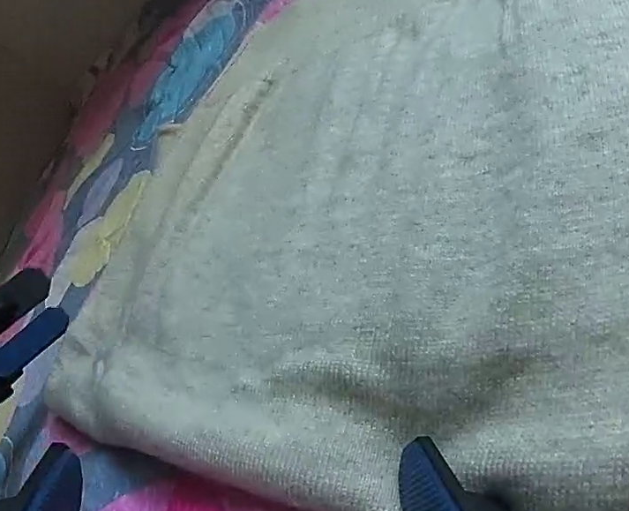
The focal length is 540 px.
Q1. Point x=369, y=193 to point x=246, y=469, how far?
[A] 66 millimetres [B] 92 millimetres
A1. B

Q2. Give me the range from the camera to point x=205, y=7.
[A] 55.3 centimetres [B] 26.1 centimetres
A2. A

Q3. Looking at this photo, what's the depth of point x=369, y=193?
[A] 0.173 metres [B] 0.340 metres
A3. A

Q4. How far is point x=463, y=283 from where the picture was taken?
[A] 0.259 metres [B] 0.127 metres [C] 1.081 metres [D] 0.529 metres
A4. B

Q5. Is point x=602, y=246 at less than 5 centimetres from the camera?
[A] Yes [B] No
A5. B

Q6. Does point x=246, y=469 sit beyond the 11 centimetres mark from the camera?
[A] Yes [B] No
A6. A

